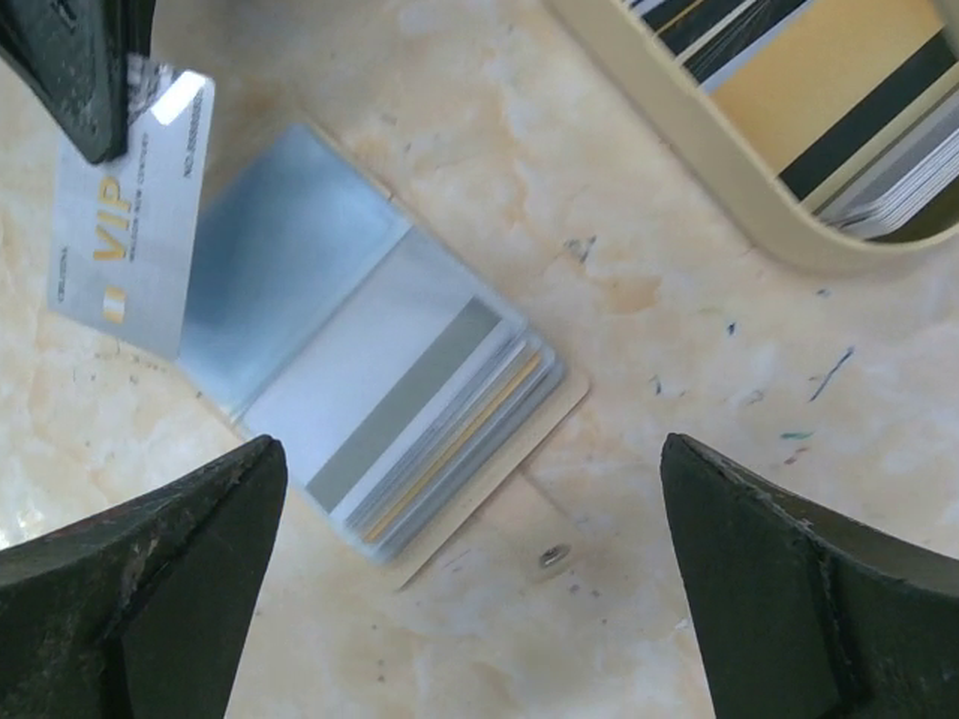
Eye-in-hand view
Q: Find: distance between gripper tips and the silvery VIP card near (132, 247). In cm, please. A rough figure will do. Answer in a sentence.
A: The straight-line distance between the gripper tips and the silvery VIP card near (132, 247) is 13 cm.
